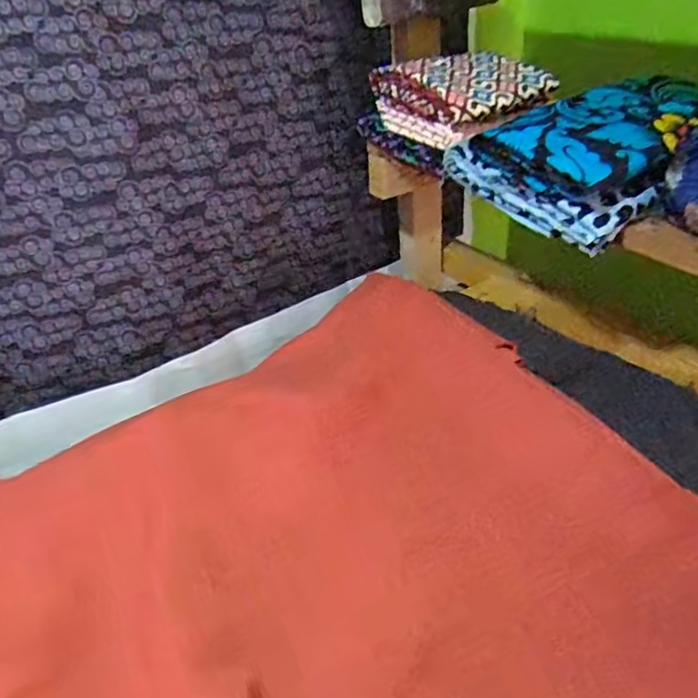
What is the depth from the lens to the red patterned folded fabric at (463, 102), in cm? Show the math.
Opposite edges: (378, 115), (556, 77)
Physical span parallel to the image plane ≈ 22.0 cm
Span in the image = √((556 - 378)² + (115 - 77)²) = 182 px
Focal length ≈ 610 px
Depth = focal length · physical span / span in the image = 610 · 22.0 / 182 = 73.7 cm
